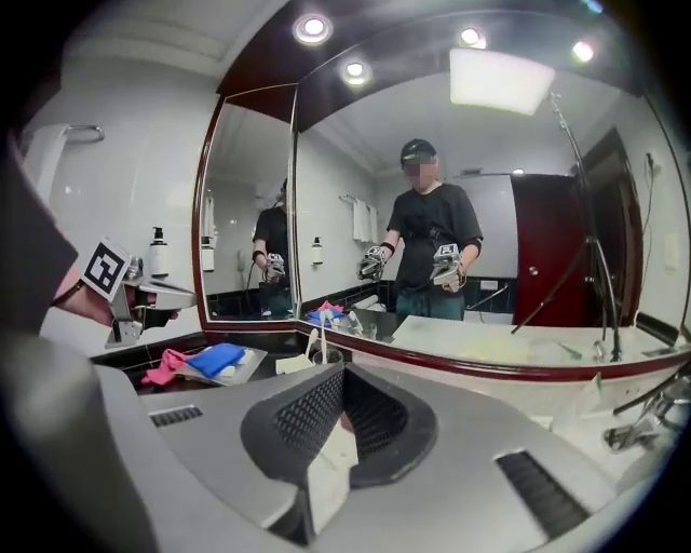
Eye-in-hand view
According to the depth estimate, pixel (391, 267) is 179 cm from the camera.
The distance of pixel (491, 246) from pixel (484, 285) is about 53 cm.
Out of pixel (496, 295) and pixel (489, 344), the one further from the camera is pixel (496, 295).
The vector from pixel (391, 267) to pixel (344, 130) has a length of 140 cm.
